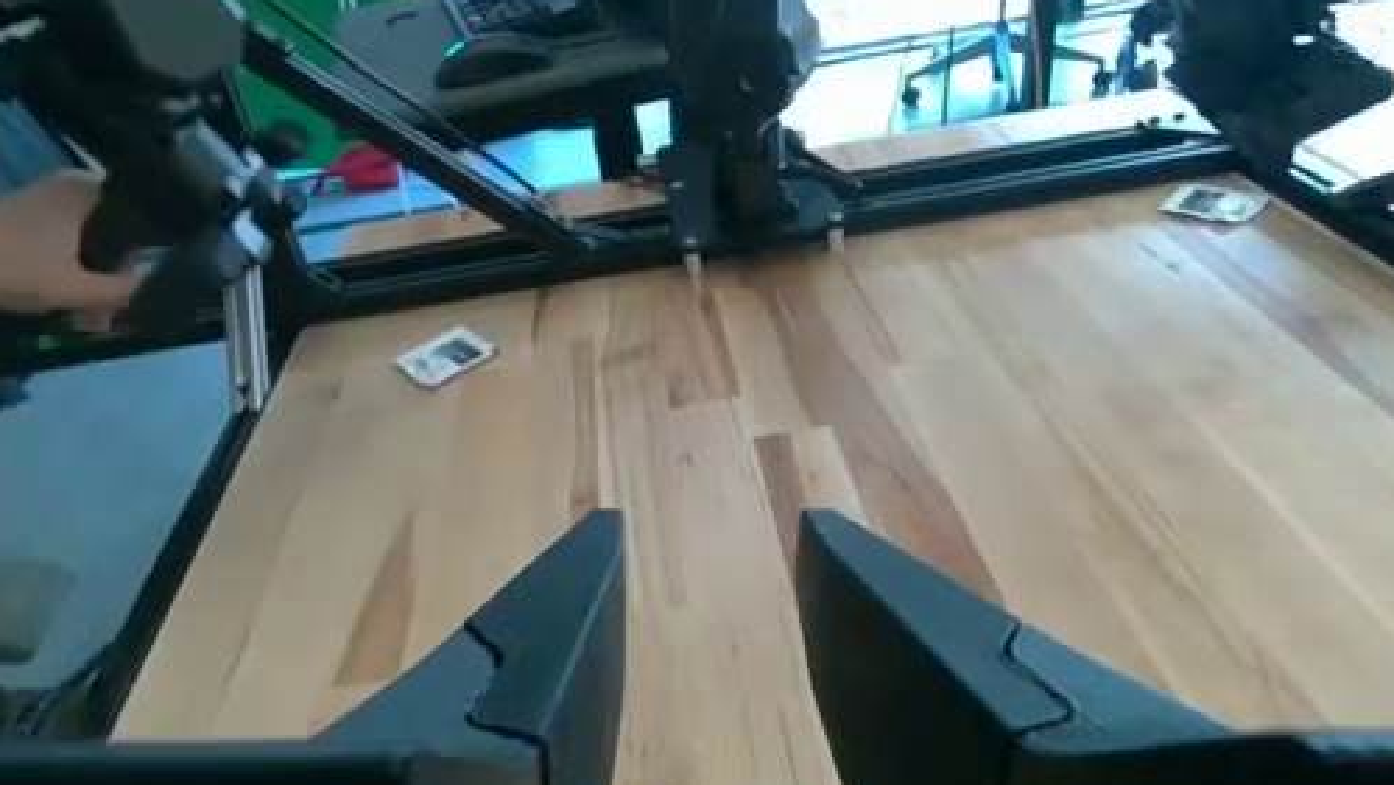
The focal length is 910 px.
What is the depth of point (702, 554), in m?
0.439
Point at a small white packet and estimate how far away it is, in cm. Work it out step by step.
Position in the image: (456, 350)
Opposite edges: (408, 376), (483, 339)
Size in pixels = √((483 − 408)² + (376 − 339)²) = 84 px
True size ≈ 5.7 cm
Distance = focal length × true size ÷ size in pixels = 910 × 5.7 ÷ 84 = 61.8 cm
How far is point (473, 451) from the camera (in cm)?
53.3
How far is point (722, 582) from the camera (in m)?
0.424
